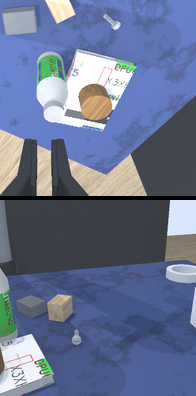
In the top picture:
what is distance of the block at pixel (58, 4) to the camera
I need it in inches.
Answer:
about 15.0in
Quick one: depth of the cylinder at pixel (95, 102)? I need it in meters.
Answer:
about 0.489m
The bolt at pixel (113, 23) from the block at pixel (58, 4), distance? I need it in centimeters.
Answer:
about 11.0cm
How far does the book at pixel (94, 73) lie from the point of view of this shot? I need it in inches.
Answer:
about 19.7in
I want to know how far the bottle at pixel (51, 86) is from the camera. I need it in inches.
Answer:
about 14.9in
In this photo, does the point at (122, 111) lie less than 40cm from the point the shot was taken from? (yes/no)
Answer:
no
